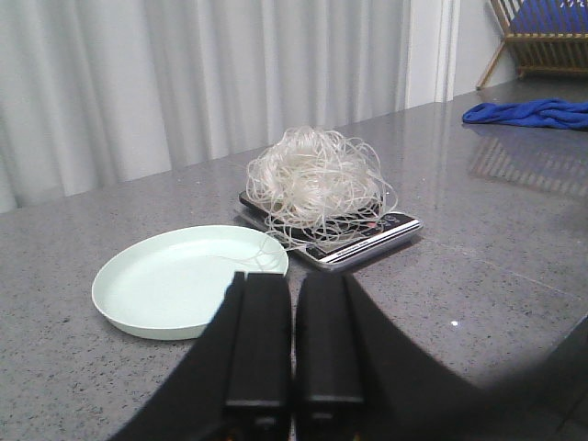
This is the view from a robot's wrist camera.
the point at (121, 169) distance to camera = 77.6 centimeters
the point at (156, 251) range from camera = 49.4 centimeters
the point at (211, 34) camera depth = 78.5 centimeters
depth to the point at (183, 335) = 36.1 centimeters
